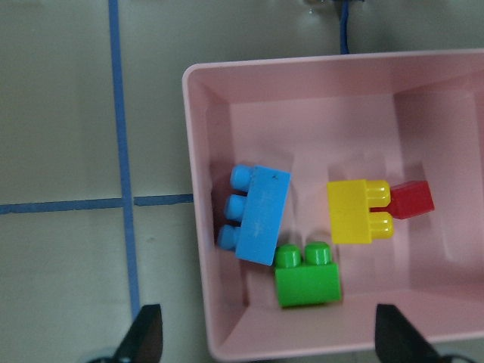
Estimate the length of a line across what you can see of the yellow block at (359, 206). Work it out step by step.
Physical size ≈ 6.1 cm
Opposite edges: (358, 180), (362, 243)
Size in pixels = √((362 - 358)² + (243 - 180)²) = 63 px
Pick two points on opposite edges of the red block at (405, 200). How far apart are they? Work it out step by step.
Physical size ≈ 6.3 cm
Opposite edges: (371, 210), (430, 193)
Size in pixels = √((430 - 371)² + (210 - 193)²) = 61 px
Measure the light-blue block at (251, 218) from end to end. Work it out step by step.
Physical size ≈ 9.2 cm
Opposite edges: (243, 259), (263, 166)
Size in pixels = √((263 - 243)² + (259 - 166)²) = 95 px
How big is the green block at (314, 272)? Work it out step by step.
Physical size ≈ 6.3 cm
Opposite edges: (276, 276), (338, 271)
Size in pixels = √((338 - 276)² + (276 - 271)²) = 62 px
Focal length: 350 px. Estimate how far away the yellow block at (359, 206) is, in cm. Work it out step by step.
Distance from the camera = focal length × physical size / size in pixels = 350 × 6.1 / 63 = 33.9 cm
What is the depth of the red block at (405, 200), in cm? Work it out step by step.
Distance from the camera = focal length × physical size / size in pixels = 350 × 6.3 / 61 = 36.1 cm
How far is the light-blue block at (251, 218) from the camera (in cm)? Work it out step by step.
Distance from the camera = focal length × physical size / size in pixels = 350 × 9.2 / 95 = 33.9 cm
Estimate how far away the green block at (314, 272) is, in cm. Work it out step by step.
Distance from the camera = focal length × physical size / size in pixels = 350 × 6.3 / 62 = 35.6 cm
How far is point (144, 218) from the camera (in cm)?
39.2
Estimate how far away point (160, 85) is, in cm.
38.7
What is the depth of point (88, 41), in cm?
38.2
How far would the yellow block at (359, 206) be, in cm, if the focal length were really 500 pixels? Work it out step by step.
Distance from the camera = focal length × physical size / size in pixels = 500 × 6.1 / 63 = 48.4 cm
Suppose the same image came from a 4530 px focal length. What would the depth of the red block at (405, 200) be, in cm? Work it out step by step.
Distance from the camera = focal length × physical size / size in pixels = 4530 × 6.3 / 61 = 467.9 cm
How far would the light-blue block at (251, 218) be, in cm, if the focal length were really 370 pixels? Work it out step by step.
Distance from the camera = focal length × physical size / size in pixels = 370 × 9.2 / 95 = 35.8 cm
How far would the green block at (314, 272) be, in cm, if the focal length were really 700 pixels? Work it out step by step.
Distance from the camera = focal length × physical size / size in pixels = 700 × 6.3 / 62 = 71.1 cm
